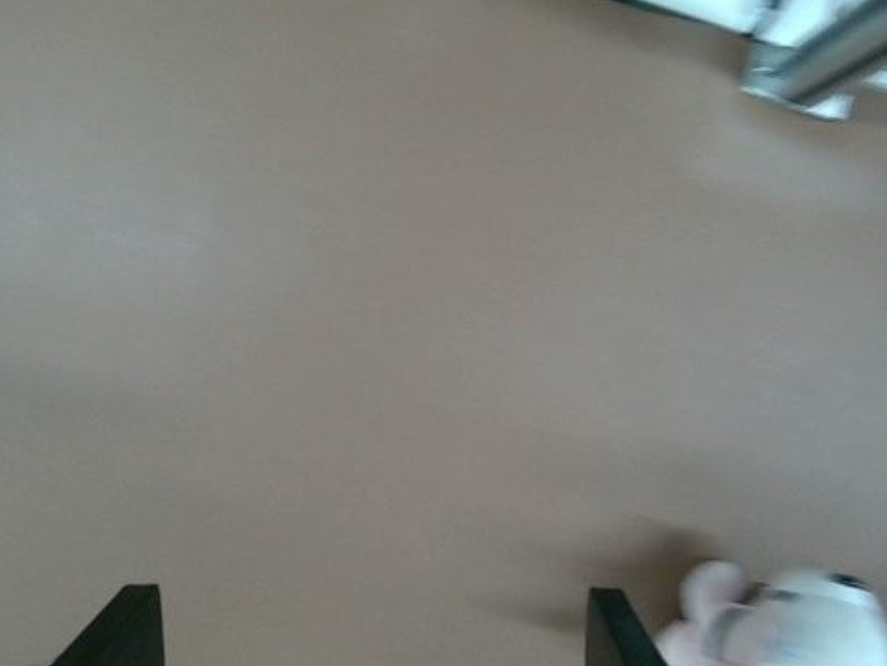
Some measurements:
### Should the hand be moved left or right to match up with the toy at (x=811, y=648)?
Right.

### In the image, to point at the toy at (x=811, y=648), up or down for the end effector?
Down.

